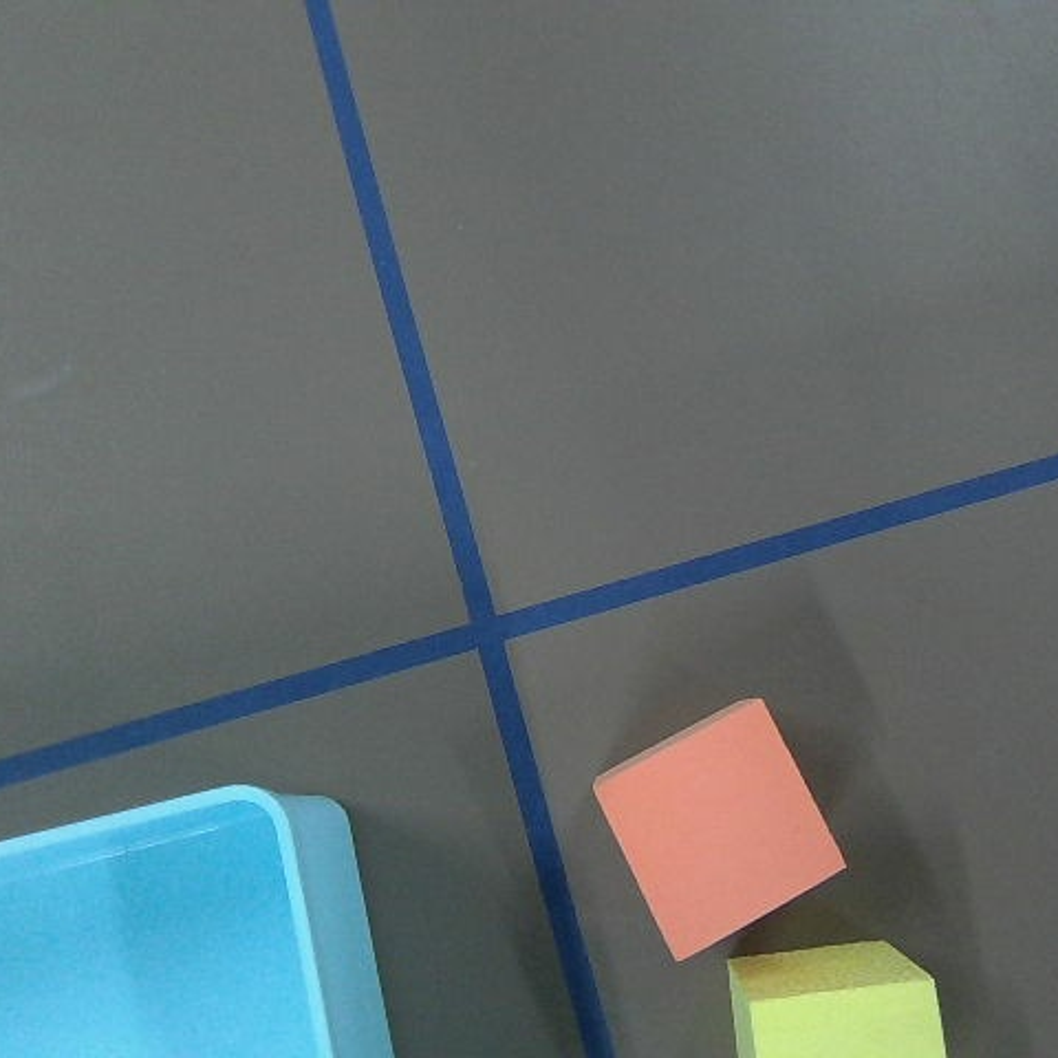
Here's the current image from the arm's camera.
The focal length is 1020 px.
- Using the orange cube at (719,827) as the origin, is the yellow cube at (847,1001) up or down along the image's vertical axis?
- Down
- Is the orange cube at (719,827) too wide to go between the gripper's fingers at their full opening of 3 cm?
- Yes
